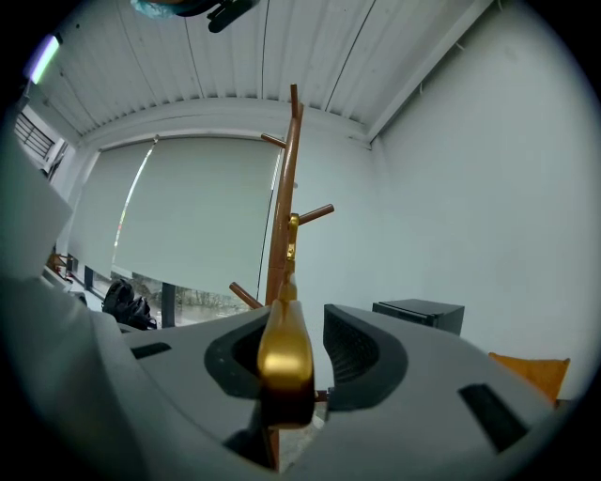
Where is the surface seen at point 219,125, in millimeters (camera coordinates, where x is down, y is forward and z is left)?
(-1274, 1219, 948)

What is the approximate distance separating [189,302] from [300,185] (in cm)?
173.0

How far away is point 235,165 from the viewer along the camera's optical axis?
130.0 centimetres

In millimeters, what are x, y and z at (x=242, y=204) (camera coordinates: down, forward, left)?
(-313, 1256, 565)

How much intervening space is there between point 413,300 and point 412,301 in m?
0.032

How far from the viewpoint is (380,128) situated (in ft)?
3.923

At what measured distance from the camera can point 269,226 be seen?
1.055 metres

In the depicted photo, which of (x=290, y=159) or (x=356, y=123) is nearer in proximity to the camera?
(x=290, y=159)

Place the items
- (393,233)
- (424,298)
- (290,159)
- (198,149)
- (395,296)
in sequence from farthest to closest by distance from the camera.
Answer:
1. (198,149)
2. (393,233)
3. (395,296)
4. (424,298)
5. (290,159)

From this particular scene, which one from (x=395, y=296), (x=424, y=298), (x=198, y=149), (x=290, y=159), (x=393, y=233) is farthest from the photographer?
(x=198, y=149)

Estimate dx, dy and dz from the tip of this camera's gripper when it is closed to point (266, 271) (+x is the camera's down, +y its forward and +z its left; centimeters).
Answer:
(18.8, 88.4, 25.8)

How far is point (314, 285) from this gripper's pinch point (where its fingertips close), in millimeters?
975

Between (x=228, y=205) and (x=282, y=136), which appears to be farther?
(x=282, y=136)

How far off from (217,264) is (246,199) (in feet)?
2.132

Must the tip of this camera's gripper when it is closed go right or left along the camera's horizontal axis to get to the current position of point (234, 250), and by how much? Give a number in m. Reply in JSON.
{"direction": "left", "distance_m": 0.596}

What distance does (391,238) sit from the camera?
1145 mm

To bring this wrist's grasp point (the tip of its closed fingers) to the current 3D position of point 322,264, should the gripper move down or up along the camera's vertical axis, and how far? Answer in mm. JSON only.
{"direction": "down", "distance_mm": 154}

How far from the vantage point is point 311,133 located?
1.319 m

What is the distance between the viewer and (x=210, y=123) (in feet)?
3.874

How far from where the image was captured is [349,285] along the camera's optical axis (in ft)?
3.554

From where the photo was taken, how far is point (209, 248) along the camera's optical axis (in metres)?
1.125

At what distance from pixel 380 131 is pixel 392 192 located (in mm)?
808

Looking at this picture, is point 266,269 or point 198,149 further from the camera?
point 198,149

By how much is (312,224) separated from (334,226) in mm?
193

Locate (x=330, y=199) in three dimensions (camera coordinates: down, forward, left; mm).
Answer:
(-330, 1196, -236)

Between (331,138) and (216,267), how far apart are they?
1.733 m

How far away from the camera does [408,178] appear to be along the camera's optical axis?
994 millimetres
